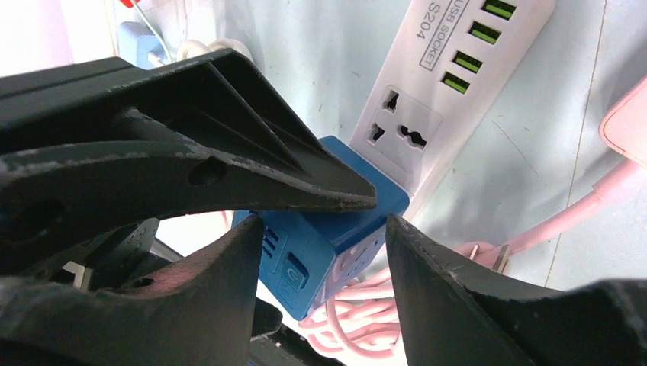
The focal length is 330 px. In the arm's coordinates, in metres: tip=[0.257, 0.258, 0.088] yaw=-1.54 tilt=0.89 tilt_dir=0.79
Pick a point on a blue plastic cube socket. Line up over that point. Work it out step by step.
Blue plastic cube socket: pixel (322, 245)
Spot straight below the gripper: (324, 221)
Error right in the image ≈ 0.014 m
Error up in the image ≈ 0.000 m
Image right, in the arm's axes = (cos(yaw), sin(yaw)) = (cos(-1.54), sin(-1.54)) = (0.031, -1.000)
Image up, in the arm's axes = (-sin(yaw), cos(yaw)) = (1.000, 0.031)
Move = error right · image right + error up · image up = 0.014 · (0.031, -1.000) + 0.000 · (1.000, 0.031) = (0.000, -0.014) m
Target = tip + move = (0.257, 0.258) + (0.000, -0.014) = (0.257, 0.244) m
Distance to move = √(0.000² + (-0.014)²) = 0.014 m
Lined up already (within 0.02 m)? 0.014 < 0.02, so yes
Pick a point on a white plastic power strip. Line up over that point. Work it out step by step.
White plastic power strip: pixel (464, 38)
Spot straight below the gripper: (324, 221)
Error right in the image ≈ 0.037 m
Error up in the image ≈ 0.079 m
Image right, in the arm's axes = (cos(yaw), sin(yaw)) = (cos(-1.54), sin(-1.54)) = (0.031, -1.000)
Image up, in the arm's axes = (-sin(yaw), cos(yaw)) = (1.000, 0.031)
Move = error right · image right + error up · image up = 0.037 · (0.031, -1.000) + 0.079 · (1.000, 0.031) = (0.080, -0.035) m
Target = tip + move = (0.257, 0.258) + (0.080, -0.035) = (0.337, 0.223) m
Distance to move = √(0.080² + (-0.035)²) = 0.087 m
Lined up already (within 0.02 m)? 0.087 ≥ 0.02, so no
